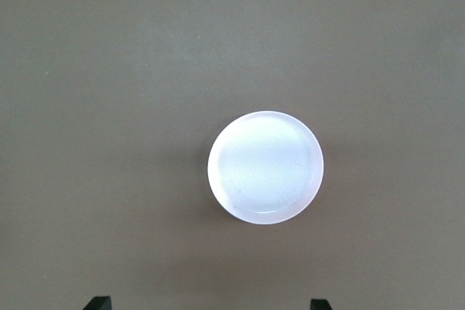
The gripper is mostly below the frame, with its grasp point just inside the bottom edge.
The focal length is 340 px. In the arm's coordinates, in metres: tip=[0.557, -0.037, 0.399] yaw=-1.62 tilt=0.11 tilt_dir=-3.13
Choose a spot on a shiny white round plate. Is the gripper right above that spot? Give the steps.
Shiny white round plate: pixel (266, 160)
Spot straight below the gripper: (225, 165)
Gap right in the picture: about 0.066 m
Gap up in the picture: about 0.008 m
Picture right, in the arm's axes = (cos(yaw), sin(yaw)) = (cos(-1.62), sin(-1.62)) = (-0.049, -0.999)
Picture up, in the arm's axes = (-sin(yaw), cos(yaw)) = (0.999, -0.049)
Move = gap right * picture right + gap up * picture up = 0.066 * (-0.049, -0.999) + 0.008 * (0.999, -0.049) = (0.005, -0.066) m
Target = tip + move = (0.557, -0.037) + (0.005, -0.066) = (0.562, -0.103) m
Length of the move = sqrt(0.005^2 + (-0.066)^2) = 0.066 m
Lined up (within 0.02 m)? 0.066 >= 0.02, so no
